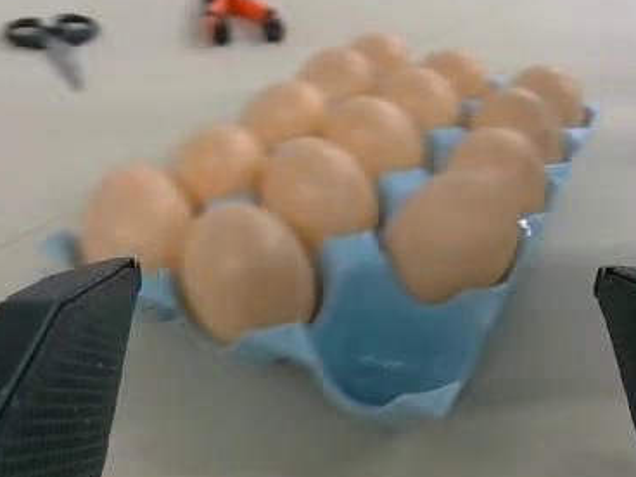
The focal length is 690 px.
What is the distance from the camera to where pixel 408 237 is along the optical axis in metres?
0.206

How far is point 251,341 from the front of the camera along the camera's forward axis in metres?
0.190

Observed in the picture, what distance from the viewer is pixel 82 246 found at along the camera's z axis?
222mm

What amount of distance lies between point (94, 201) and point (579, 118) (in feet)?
0.718

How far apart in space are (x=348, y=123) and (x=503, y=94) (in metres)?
0.080

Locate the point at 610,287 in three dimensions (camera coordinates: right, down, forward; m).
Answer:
(0.043, 0.007, 0.099)

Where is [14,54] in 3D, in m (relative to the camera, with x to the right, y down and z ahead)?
(-0.198, -0.120, 0.445)

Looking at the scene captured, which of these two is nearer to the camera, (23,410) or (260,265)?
(23,410)

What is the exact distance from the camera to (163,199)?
21.5cm

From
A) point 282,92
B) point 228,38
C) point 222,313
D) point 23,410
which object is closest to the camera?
point 23,410

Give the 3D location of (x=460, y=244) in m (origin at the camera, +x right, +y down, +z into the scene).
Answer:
(0.042, 0.002, 0.202)

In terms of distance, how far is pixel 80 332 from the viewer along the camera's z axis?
78 mm

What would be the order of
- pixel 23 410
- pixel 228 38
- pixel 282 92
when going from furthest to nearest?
pixel 228 38
pixel 282 92
pixel 23 410

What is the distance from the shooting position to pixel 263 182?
220 millimetres

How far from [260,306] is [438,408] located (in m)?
0.056

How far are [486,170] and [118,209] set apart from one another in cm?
12.1

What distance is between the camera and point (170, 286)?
0.674ft

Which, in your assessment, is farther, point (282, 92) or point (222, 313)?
point (282, 92)

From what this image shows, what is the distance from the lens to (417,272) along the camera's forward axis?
20.3cm

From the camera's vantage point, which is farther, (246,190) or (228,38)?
(228,38)

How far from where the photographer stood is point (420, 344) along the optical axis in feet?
0.638

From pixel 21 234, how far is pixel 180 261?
0.100 m

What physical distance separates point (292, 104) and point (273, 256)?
8.5 cm
